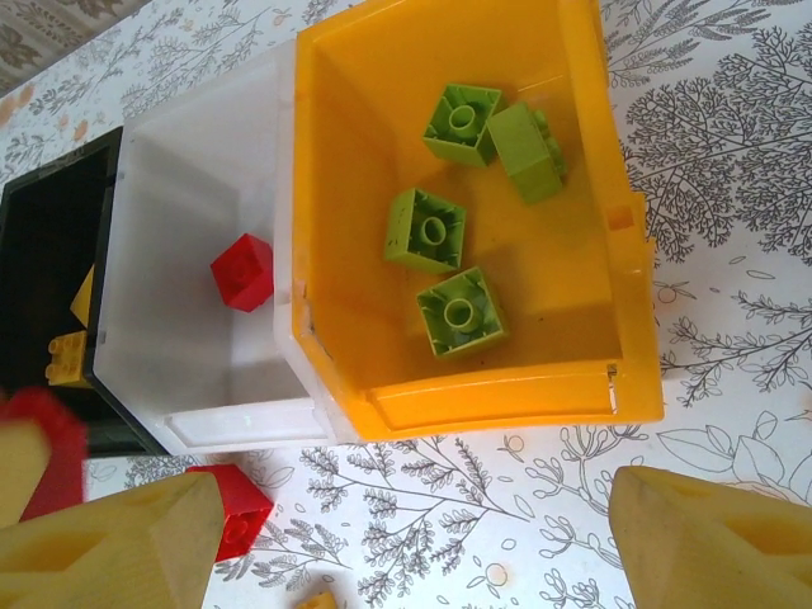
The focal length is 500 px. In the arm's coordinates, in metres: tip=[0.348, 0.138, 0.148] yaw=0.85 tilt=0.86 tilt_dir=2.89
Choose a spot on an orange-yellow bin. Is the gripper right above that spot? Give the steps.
Orange-yellow bin: pixel (508, 404)
Spot straight below the gripper: (561, 471)
Error right in the picture: about -0.010 m
Error up in the picture: about 0.025 m
Picture right, in the arm's axes = (cos(yaw), sin(yaw)) = (cos(0.85), sin(0.85)) = (0.660, 0.751)
Picture up, in the arm's axes = (-sin(yaw), cos(yaw)) = (-0.751, 0.660)
Move = error right * picture right + error up * picture up = -0.010 * (0.660, 0.751) + 0.025 * (-0.751, 0.660) = (-0.025, 0.009) m
Target = tip + move = (0.348, 0.138) + (-0.025, 0.009) = (0.323, 0.147) m
Length of the move = sqrt((-0.025)^2 + 0.009^2) = 0.027 m
Lined up (within 0.02 m)? 0.027 >= 0.02, so no
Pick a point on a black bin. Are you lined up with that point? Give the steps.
Black bin: pixel (45, 216)
Spot straight below the gripper: (561, 471)
Error right in the picture: about -0.310 m
Error up in the picture: about 0.166 m
Picture right, in the arm's axes = (cos(yaw), sin(yaw)) = (cos(0.85), sin(0.85)) = (0.660, 0.751)
Picture up, in the arm's axes = (-sin(yaw), cos(yaw)) = (-0.751, 0.660)
Move = error right * picture right + error up * picture up = -0.310 * (0.660, 0.751) + 0.166 * (-0.751, 0.660) = (-0.329, -0.123) m
Target = tip + move = (0.348, 0.138) + (-0.329, -0.123) = (0.019, 0.015) m
Length of the move = sqrt((-0.329)^2 + (-0.123)^2) = 0.351 m
Lined up (within 0.02 m)? 0.351 >= 0.02, so no
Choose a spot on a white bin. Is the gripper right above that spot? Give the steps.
White bin: pixel (179, 216)
Spot straight below the gripper: (561, 471)
Error right in the picture: about -0.190 m
Error up in the picture: about 0.142 m
Picture right, in the arm's axes = (cos(yaw), sin(yaw)) = (cos(0.85), sin(0.85)) = (0.660, 0.751)
Picture up, in the arm's axes = (-sin(yaw), cos(yaw)) = (-0.751, 0.660)
Move = error right * picture right + error up * picture up = -0.190 * (0.660, 0.751) + 0.142 * (-0.751, 0.660) = (-0.232, -0.049) m
Target = tip + move = (0.348, 0.138) + (-0.232, -0.049) = (0.116, 0.089) m
Length of the move = sqrt((-0.232)^2 + (-0.049)^2) = 0.237 m
Lined up (within 0.02 m)? 0.237 >= 0.02, so no
